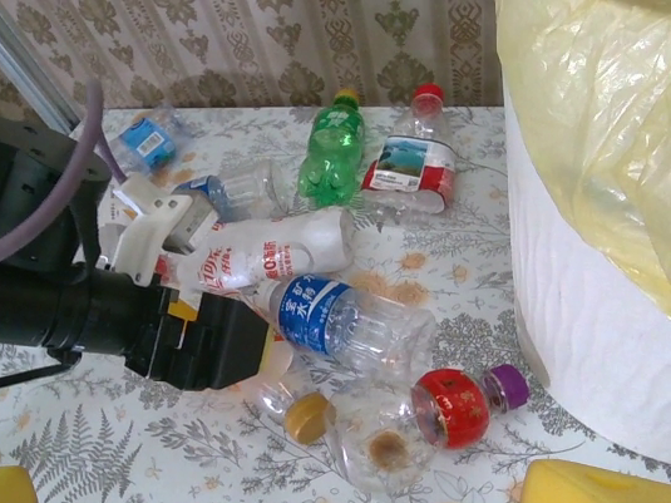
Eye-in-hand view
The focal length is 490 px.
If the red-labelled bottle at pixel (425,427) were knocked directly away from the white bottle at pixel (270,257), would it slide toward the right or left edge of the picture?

Right

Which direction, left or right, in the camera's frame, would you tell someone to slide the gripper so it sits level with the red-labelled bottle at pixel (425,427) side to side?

Right

